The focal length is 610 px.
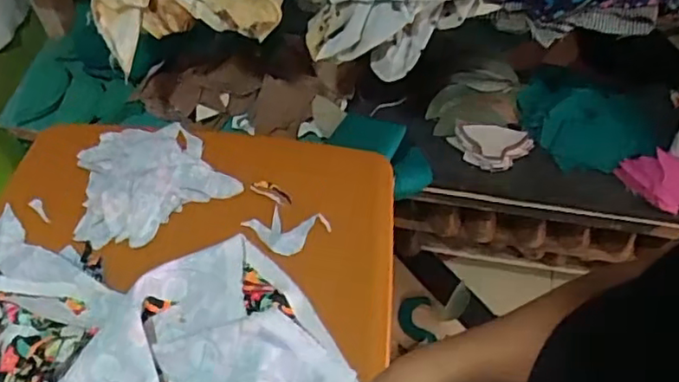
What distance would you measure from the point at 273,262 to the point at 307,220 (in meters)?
0.065

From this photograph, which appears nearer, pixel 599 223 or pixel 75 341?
pixel 75 341

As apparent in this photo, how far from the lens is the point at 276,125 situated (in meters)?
0.932

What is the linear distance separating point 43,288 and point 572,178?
0.695m

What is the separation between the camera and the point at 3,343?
2.027 feet

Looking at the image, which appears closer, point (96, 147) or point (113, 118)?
point (96, 147)

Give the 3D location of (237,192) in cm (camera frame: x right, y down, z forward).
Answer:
(-12.3, 0.2, 73.1)

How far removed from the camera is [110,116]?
0.929m

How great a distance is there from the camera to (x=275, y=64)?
0.966 meters

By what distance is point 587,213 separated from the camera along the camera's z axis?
87.5 cm

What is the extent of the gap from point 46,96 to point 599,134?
2.834 ft

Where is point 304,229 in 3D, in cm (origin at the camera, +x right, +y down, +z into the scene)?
(-4.1, 4.4, 70.2)

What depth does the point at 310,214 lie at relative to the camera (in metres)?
0.699

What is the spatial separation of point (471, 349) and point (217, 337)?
30.2 centimetres

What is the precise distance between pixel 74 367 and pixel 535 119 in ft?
2.239

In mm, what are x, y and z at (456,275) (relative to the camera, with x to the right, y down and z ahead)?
(267, 193, 1413)

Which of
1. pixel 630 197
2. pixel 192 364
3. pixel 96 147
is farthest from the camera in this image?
pixel 630 197

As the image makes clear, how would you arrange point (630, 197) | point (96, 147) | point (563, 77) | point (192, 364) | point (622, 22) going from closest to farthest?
point (192, 364) < point (622, 22) < point (96, 147) < point (630, 197) < point (563, 77)

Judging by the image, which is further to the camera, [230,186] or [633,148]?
[633,148]

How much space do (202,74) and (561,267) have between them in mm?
806

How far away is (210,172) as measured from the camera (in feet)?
2.444

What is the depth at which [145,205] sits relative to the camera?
2.345 ft

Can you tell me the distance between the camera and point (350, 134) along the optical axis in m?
0.817
